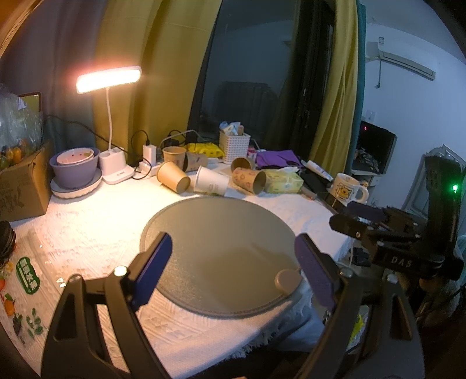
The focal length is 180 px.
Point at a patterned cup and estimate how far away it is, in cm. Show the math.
Pixel: (250, 181)
Opposite edges: (246, 190), (250, 168)
Size in pixels = √((250 − 246)² + (190 − 168)²) = 22 px
True size ≈ 6.3 cm
Depth = focal length × true size / size in pixels = 180 × 6.3 / 22 = 51.5 cm
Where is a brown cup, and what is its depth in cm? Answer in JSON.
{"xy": [172, 176], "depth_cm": 44.3}
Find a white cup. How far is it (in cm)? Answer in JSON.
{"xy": [211, 181], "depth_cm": 45.3}
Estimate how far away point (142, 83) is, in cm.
43.2
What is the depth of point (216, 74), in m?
0.648
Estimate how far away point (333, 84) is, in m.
0.902
